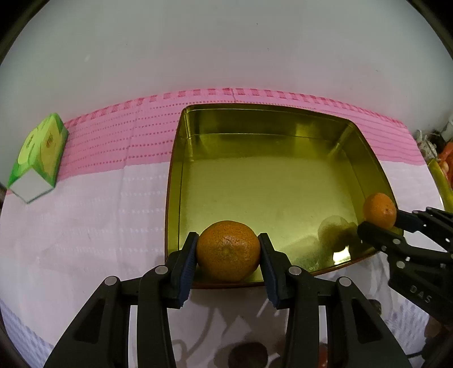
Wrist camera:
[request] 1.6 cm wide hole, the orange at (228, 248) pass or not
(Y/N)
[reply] N.
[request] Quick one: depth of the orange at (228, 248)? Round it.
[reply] Around 9 cm.
